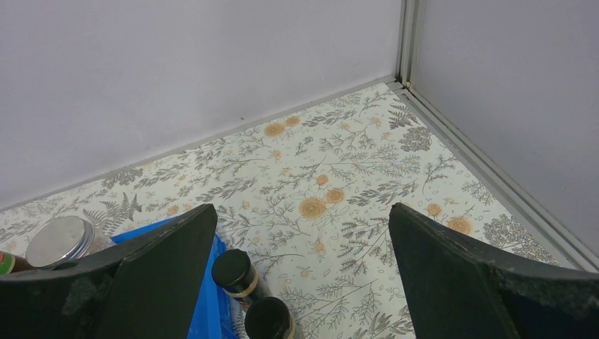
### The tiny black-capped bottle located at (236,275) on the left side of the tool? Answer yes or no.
Yes

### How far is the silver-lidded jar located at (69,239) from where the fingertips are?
About 27.8cm

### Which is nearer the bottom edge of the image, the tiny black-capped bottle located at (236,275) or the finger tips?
The tiny black-capped bottle located at (236,275)

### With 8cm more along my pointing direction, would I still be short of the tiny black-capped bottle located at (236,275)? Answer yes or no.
No

